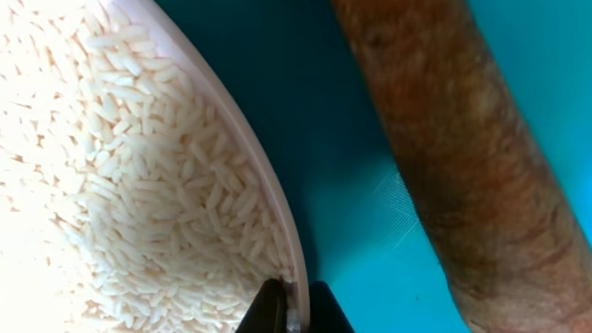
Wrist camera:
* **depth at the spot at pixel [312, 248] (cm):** 9.5
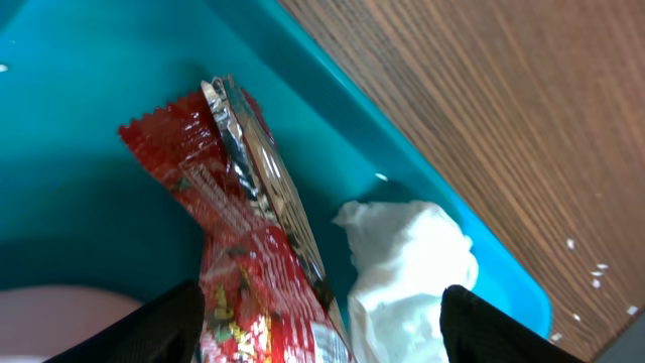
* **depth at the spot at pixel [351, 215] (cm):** 13.8
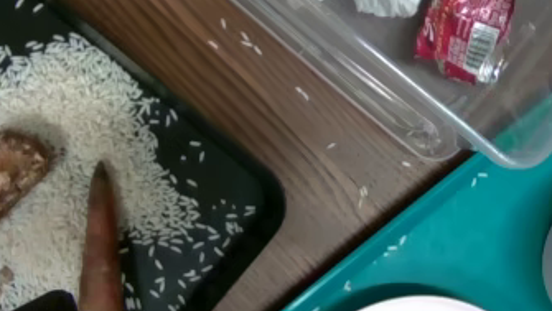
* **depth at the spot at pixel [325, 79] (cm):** 33.7
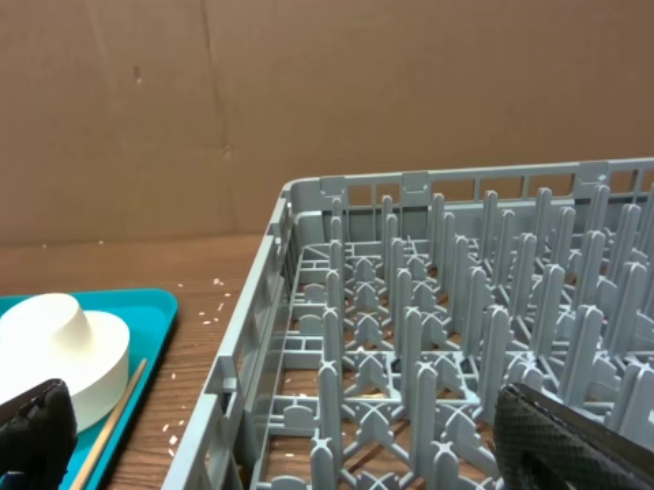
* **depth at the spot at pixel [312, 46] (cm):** 53.2
